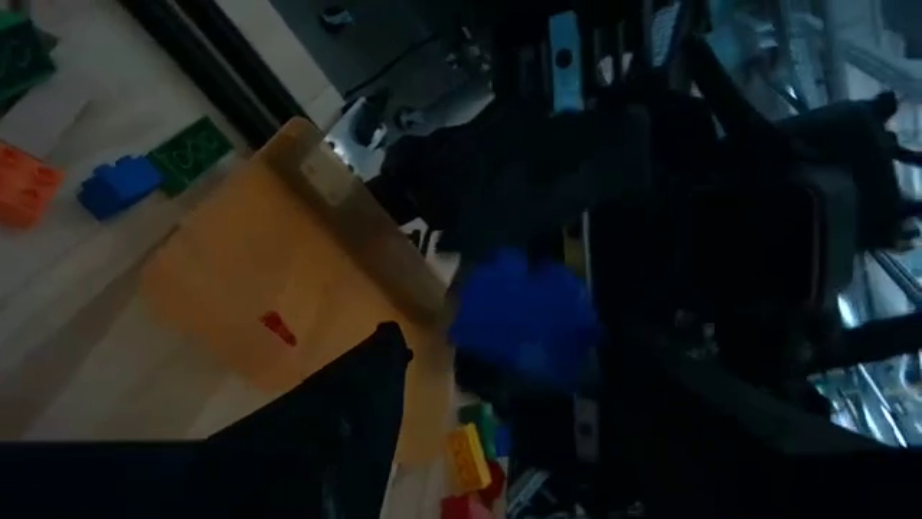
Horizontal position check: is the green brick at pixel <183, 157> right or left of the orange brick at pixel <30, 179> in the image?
Right
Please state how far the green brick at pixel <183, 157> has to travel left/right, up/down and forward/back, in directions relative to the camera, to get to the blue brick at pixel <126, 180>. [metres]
Left: 0.004 metres, down: 0.026 metres and back: 0.052 metres
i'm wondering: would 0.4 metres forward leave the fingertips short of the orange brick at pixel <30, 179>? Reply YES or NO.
NO
